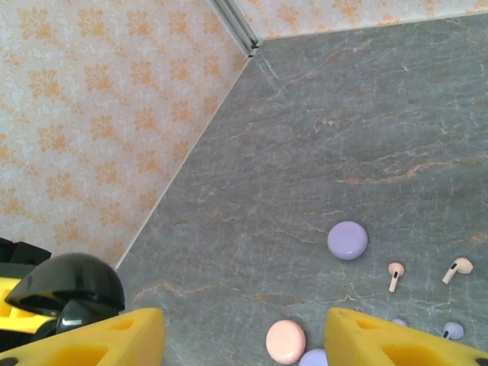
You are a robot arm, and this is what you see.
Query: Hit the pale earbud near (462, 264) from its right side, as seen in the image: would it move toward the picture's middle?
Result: yes
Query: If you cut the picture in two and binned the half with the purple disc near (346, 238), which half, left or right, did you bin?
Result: right
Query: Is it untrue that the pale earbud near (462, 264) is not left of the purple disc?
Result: no
